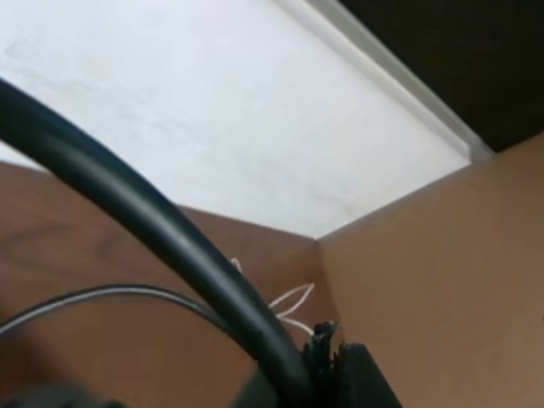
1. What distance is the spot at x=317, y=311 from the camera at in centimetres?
The range from the camera to the spot at x=317, y=311 is 107 centimetres.
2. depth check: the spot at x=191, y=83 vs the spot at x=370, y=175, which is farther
Ranking the spot at x=191, y=83 and the spot at x=370, y=175 by depth, the farther comes out as the spot at x=370, y=175.
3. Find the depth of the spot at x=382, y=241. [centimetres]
The z-distance from the camera to the spot at x=382, y=241 is 110 centimetres.
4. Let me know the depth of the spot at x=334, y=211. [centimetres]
In this image, the depth of the spot at x=334, y=211 is roughly 106 centimetres.
